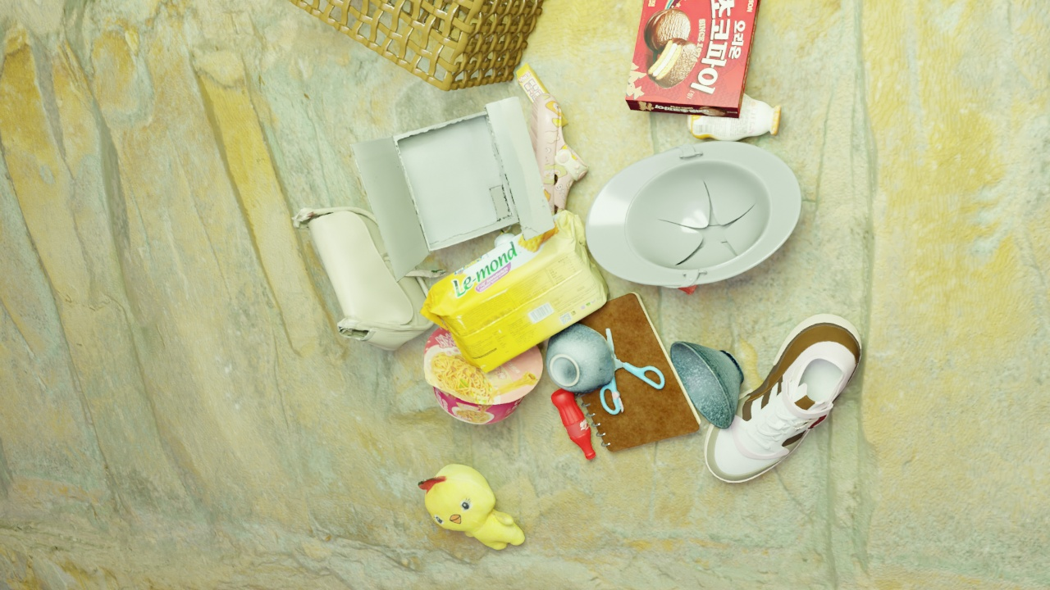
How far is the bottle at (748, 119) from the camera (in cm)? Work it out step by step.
Edge pixels: (687, 125), (780, 110)
Actual span across the view: about 11.6 cm
Span in pixels = sqrt((780 - 687)^2 + (125 - 110)^2) = 94 px
Focal length: about 750 px
Distance from the camera = focal length * actual span / span in pixels = 750 * 11.6 / 94 = 92.6 cm
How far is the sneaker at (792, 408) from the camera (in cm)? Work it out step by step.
Edge pixels: (853, 325), (719, 479)
Actual span across the view: about 27.2 cm
Span in pixels = sqrt((853 - 719)^2 + (479 - 325)^2) = 204 px
Distance from the camera = focal length * actual span / span in pixels = 750 * 27.2 / 204 = 100.0 cm
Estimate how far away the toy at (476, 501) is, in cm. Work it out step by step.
Edge pixels: (443, 467), (502, 549)
Actual span across the view: about 17.3 cm
Span in pixels = sqrt((502 - 443)^2 + (549 - 467)^2) = 101 px
Distance from the camera = focal length * actual span / span in pixels = 750 * 17.3 / 101 = 128.5 cm
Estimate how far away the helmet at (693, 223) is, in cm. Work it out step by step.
Edge pixels: (585, 238), (801, 195)
Actual span across the view: about 28.4 cm
Span in pixels = sqrt((801 - 585)^2 + (238 - 195)^2) = 220 px
Distance from the camera = focal length * actual span / span in pixels = 750 * 28.4 / 220 = 96.8 cm
